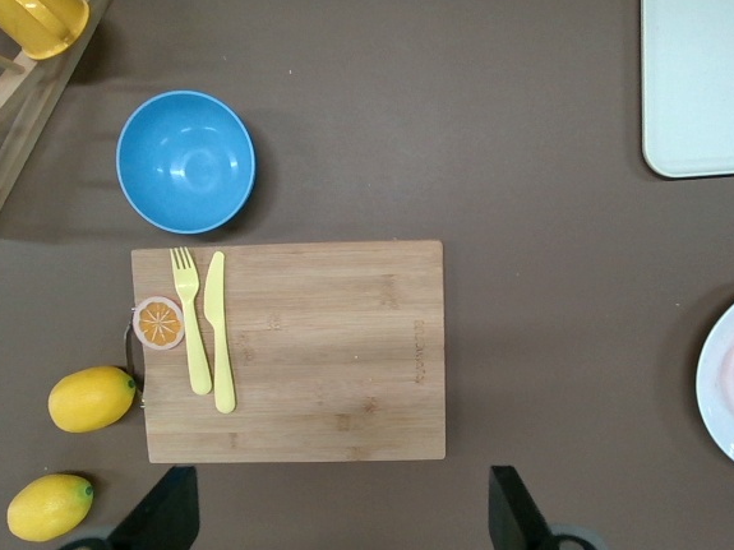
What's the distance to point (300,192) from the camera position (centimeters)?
Seen from the camera, point (300,192) lies at a depth of 52.9 centimeters.
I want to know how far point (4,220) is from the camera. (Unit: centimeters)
The depth of point (4,220) is 54.3 centimeters.
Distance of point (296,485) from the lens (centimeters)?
The camera is separated from point (296,485) by 55.4 centimeters.
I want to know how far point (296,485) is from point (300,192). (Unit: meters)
From point (296,485) to point (300,192) it is 0.328 meters.
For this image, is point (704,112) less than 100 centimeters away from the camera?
yes
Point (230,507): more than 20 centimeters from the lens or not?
yes
